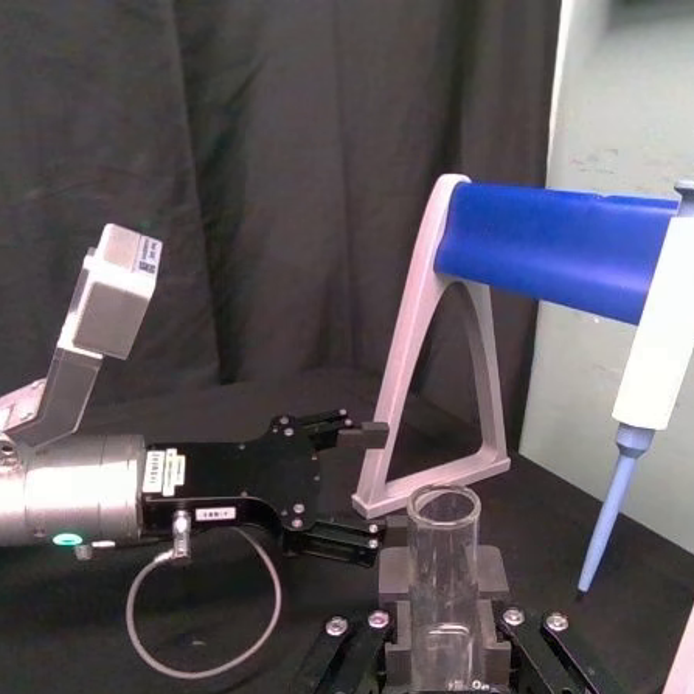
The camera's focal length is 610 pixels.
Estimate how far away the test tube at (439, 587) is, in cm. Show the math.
Actual size ≈ 1.5 cm
Edges: (411, 588), (478, 587)
Size in pixels = √((478 − 411)² + (588 − 587)²) = 67 px
Distance = focal length × actual size ÷ size in pixels = 610 × 1.5 ÷ 67 = 13.7 cm
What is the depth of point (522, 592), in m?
0.44
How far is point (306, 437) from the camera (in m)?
0.39
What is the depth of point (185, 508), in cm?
33.3
